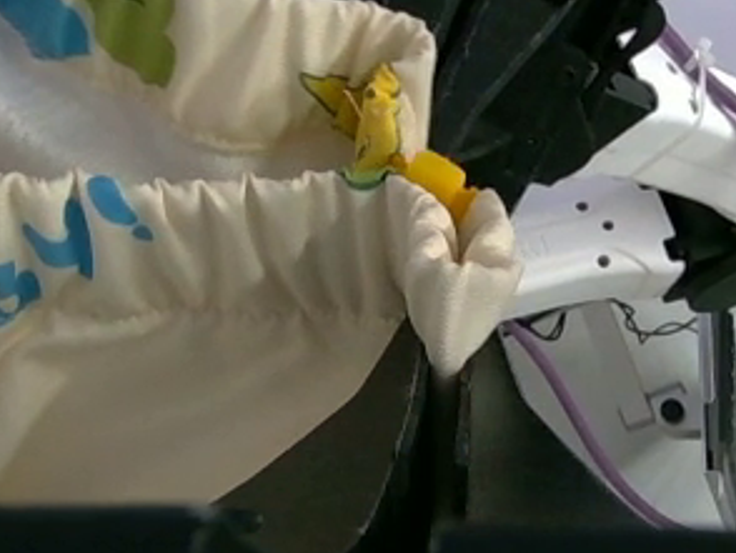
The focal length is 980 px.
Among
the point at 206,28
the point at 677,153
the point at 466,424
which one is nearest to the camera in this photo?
the point at 466,424

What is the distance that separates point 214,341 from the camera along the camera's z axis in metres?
0.16

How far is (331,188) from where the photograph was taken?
15.1 centimetres

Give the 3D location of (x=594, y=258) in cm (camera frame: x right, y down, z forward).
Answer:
(12.6, -1.0, 53.5)

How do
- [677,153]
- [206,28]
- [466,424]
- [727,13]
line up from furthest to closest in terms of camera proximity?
[727,13], [677,153], [206,28], [466,424]

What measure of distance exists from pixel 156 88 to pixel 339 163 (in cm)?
3.3

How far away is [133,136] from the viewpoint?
0.568 ft

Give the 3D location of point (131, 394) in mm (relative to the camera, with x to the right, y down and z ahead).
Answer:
(-37, 18, 162)

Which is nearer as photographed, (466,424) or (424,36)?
(466,424)

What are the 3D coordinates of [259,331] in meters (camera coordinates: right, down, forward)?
(-0.017, 0.009, 0.160)

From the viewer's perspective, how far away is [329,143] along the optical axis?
0.17m

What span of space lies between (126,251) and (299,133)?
3.4 centimetres

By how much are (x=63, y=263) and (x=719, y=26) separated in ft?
2.40

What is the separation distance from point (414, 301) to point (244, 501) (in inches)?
2.09

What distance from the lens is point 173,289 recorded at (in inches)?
6.26

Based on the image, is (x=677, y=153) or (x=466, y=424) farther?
(x=677, y=153)

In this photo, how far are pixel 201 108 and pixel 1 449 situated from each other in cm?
6.2

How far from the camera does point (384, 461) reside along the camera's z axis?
91 mm

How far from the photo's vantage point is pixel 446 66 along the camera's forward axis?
0.19 meters

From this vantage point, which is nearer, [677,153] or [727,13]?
[677,153]

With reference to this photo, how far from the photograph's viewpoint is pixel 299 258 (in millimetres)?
154

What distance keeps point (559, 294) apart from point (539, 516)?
47.6 cm

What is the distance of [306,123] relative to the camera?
16.7cm
